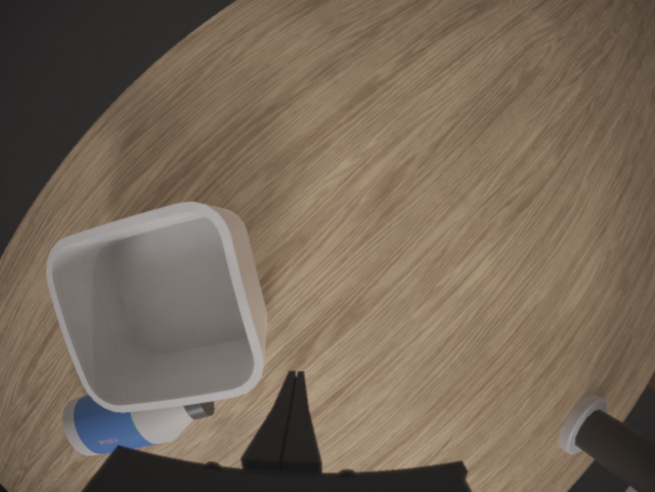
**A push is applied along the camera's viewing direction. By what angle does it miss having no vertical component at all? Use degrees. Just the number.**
80

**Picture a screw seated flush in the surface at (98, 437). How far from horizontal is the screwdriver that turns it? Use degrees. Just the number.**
88

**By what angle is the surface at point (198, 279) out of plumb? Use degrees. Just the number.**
90

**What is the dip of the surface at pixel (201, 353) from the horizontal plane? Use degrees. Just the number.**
90

